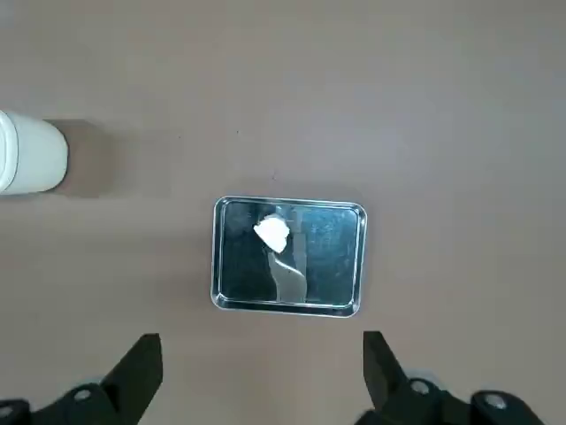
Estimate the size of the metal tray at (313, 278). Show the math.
Physical span ≈ 26.7 cm
Edges: (212, 251), (362, 260)
Span in pixels = √((362 − 212)² + (260 − 251)²) = 150 px
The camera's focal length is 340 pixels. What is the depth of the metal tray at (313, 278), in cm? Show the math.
Depth = focal length × physical span ÷ span in pixels = 340 × 26.7 ÷ 150 = 60.5 cm
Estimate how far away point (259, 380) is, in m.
0.638
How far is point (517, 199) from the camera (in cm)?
59.2
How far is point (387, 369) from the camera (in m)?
0.107
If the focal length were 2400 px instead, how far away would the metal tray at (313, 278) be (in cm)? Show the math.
Depth = focal length × physical span ÷ span in pixels = 2400 × 26.7 ÷ 150 = 427.2 cm
